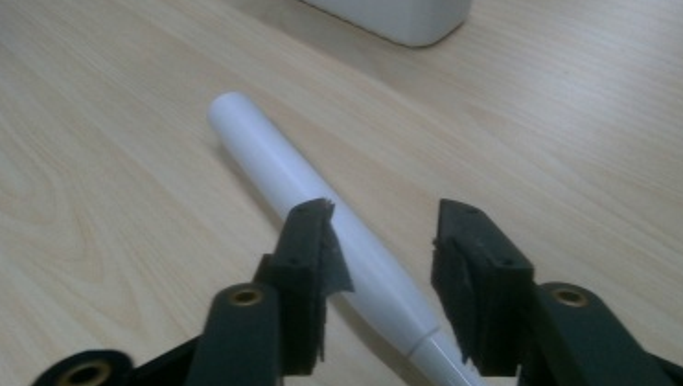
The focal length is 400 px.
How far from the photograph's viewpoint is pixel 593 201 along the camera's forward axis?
190 mm

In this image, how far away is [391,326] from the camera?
0.445 feet

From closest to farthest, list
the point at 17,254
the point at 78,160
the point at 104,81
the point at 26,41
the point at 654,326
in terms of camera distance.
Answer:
the point at 654,326
the point at 17,254
the point at 78,160
the point at 104,81
the point at 26,41

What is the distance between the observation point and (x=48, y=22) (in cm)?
29.3

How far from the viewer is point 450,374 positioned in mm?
128

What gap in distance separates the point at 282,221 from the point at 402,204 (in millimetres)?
57

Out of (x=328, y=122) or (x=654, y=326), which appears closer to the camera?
(x=654, y=326)

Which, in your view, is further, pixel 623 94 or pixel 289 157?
pixel 623 94

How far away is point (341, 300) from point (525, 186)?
0.107m

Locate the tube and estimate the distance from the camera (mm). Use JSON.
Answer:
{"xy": [358, 254], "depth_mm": 148}

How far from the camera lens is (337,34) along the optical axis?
0.274 metres

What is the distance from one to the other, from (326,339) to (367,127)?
0.117 meters

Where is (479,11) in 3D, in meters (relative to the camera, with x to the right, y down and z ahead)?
(0.098, -0.129, 0.285)

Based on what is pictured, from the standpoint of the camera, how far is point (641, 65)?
0.247m

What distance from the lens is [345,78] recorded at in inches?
9.70

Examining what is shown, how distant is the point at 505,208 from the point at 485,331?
128mm

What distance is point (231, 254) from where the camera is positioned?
178mm

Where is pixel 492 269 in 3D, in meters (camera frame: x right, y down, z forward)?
(0.027, 0.014, 0.071)
